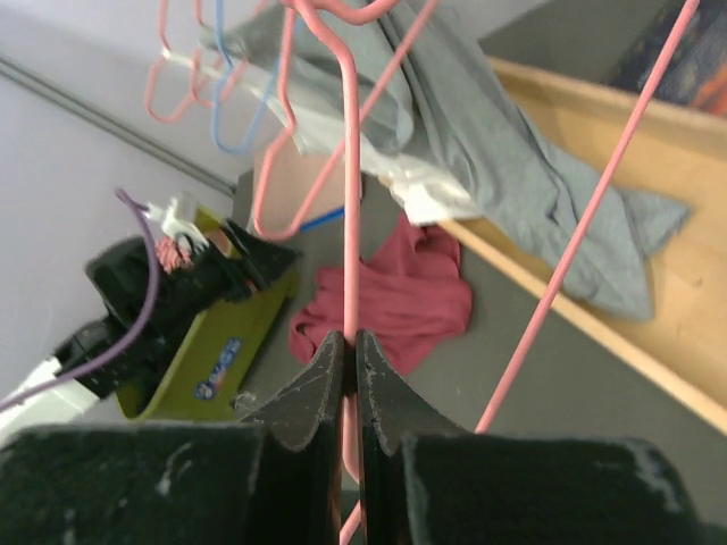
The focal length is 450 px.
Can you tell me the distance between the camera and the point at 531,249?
0.539 metres

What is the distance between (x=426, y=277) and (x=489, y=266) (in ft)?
0.283

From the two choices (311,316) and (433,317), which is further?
(311,316)

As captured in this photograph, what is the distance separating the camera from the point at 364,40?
0.419m

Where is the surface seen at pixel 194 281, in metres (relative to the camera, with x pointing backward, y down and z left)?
(-0.529, 0.006, 0.201)

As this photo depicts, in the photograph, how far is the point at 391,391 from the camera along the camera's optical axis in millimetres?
92

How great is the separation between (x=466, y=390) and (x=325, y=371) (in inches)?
19.06

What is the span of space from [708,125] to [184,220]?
1.862 ft

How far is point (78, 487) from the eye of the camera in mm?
31

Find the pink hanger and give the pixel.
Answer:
(350, 204)

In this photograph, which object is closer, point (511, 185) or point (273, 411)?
point (273, 411)

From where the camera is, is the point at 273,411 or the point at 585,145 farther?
the point at 585,145

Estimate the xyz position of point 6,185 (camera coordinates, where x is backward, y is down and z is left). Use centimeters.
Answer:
(-79.9, -16.5, 64.9)

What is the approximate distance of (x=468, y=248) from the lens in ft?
2.024

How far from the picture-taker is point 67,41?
78.9 cm

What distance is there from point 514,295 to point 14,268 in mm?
842

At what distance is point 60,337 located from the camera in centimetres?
81.8

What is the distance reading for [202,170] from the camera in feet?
3.665
